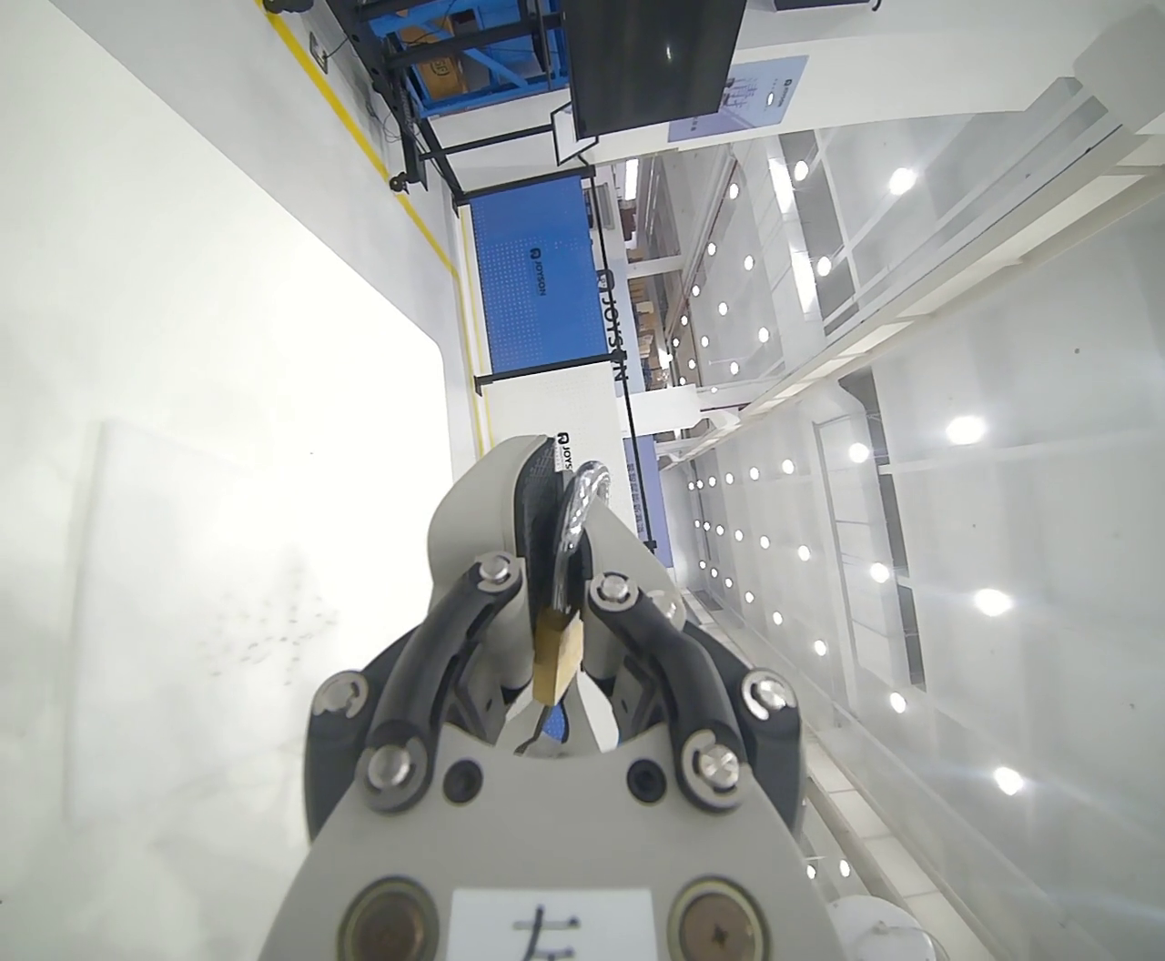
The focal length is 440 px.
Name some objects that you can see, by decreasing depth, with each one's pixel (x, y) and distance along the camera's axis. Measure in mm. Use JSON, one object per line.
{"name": "blue perforated panel", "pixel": [537, 273], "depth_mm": 3197}
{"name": "blue poster", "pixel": [759, 94], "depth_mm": 2602}
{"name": "blue metal rack", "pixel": [510, 68], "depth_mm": 2420}
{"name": "black monitor", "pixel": [633, 64], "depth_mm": 1971}

